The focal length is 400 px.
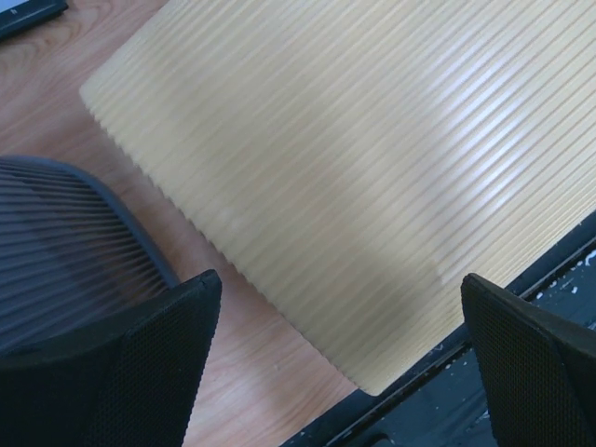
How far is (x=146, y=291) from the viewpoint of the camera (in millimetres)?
279

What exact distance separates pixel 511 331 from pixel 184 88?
138 millimetres

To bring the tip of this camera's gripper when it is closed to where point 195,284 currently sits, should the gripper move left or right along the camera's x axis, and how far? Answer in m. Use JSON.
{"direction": "left", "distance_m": 0.047}

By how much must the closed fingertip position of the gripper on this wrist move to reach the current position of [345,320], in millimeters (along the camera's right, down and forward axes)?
(4, 19, 12)

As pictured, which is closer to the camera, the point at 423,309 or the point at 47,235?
the point at 423,309

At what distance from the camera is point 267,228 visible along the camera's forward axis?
15.7 cm

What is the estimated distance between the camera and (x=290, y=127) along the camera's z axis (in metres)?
0.150

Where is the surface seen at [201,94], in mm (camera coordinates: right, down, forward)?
(-35, -48, 155)

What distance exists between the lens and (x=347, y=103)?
147 millimetres

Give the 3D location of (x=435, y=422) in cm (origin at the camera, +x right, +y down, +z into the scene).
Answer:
(13.0, 18.8, 36.5)

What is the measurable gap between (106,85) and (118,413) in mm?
128

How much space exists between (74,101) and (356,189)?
27.9 centimetres

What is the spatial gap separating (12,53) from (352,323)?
0.335 meters

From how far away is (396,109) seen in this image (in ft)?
0.479

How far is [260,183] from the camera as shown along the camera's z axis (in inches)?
6.09

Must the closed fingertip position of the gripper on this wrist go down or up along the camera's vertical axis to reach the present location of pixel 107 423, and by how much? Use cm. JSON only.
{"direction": "down", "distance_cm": 1.9}

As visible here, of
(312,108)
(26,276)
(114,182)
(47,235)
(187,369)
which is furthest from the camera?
(114,182)

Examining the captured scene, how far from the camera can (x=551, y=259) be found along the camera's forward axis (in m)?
0.388

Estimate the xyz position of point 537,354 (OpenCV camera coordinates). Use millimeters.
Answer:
(54, 30, 85)

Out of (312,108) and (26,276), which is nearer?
(312,108)

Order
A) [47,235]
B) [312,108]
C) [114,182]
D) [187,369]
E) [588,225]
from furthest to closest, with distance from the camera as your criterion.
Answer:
[588,225]
[114,182]
[47,235]
[312,108]
[187,369]

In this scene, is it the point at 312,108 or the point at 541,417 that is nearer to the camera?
the point at 541,417

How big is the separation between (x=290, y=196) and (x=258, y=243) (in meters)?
0.022

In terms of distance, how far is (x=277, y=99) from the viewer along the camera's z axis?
0.150m

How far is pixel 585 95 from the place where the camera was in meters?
0.144

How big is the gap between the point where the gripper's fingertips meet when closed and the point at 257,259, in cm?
3.3

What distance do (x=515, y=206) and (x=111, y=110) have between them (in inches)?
6.45
